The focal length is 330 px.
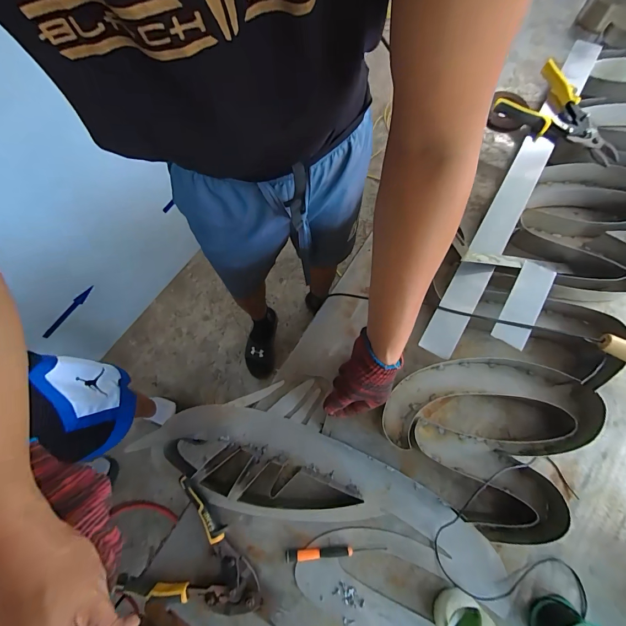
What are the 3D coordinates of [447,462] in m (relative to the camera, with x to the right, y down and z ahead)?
(0.211, 0.234, 0.511)

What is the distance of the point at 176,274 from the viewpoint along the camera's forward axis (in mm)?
1425

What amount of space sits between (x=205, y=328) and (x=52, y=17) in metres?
1.254

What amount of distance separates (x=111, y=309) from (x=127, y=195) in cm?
39.5

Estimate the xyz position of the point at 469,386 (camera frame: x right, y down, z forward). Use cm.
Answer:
(26.1, 12.2, 54.1)

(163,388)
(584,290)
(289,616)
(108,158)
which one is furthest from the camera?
(163,388)

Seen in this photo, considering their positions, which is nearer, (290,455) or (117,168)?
(290,455)

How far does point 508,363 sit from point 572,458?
166 mm

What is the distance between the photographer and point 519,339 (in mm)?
509

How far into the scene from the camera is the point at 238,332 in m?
1.359

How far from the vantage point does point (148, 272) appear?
4.118ft

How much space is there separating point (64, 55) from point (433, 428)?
593 millimetres

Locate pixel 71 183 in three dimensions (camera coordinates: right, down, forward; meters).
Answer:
(-0.684, -0.367, 0.921)

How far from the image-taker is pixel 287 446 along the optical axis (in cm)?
52.4

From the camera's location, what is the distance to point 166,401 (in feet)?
4.057

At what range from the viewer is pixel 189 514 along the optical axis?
0.502 meters

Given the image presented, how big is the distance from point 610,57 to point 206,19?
0.883 meters

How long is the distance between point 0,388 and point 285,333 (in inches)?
43.37

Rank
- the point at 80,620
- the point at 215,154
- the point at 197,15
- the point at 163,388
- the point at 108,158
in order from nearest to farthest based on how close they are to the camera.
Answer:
the point at 197,15 → the point at 80,620 → the point at 215,154 → the point at 108,158 → the point at 163,388

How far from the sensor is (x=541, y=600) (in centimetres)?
45.9

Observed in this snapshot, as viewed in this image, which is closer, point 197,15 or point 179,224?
point 197,15

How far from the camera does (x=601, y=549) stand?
472 millimetres

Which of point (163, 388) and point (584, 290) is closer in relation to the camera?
point (584, 290)
